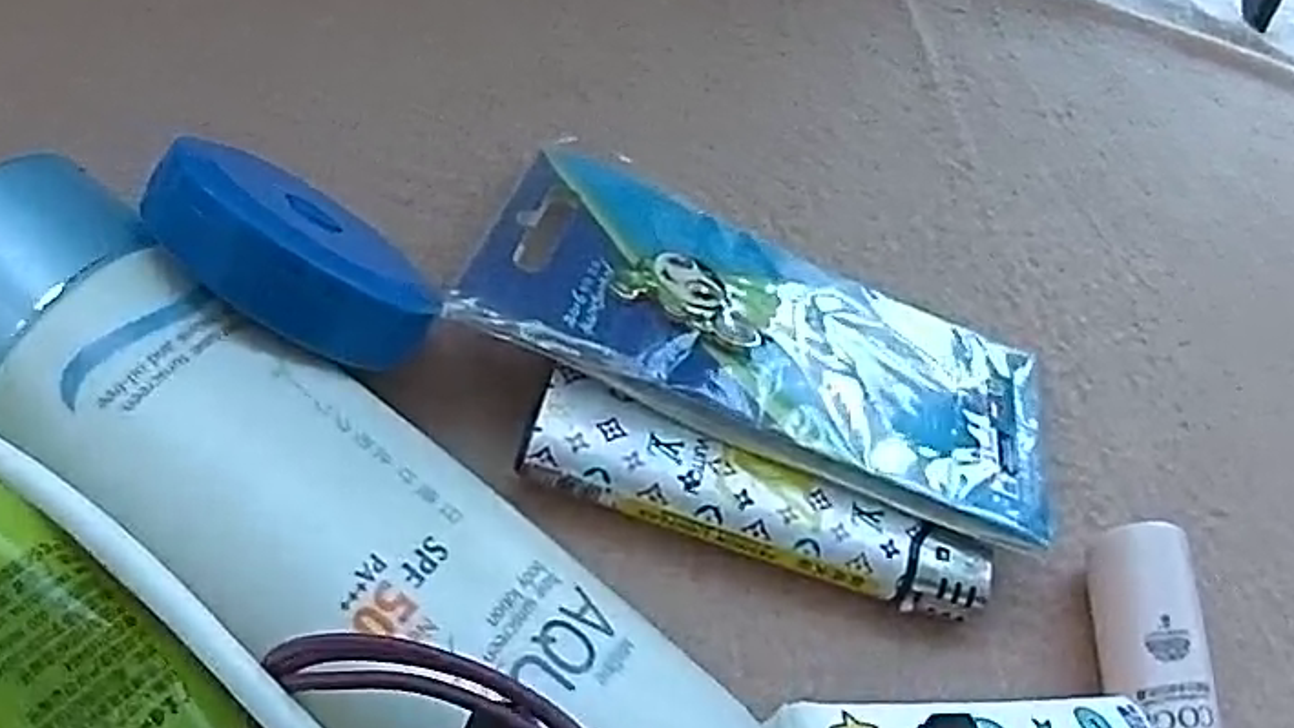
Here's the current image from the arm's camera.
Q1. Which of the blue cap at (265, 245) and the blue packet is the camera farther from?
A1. the blue packet

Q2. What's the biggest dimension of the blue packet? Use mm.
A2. approximately 105mm

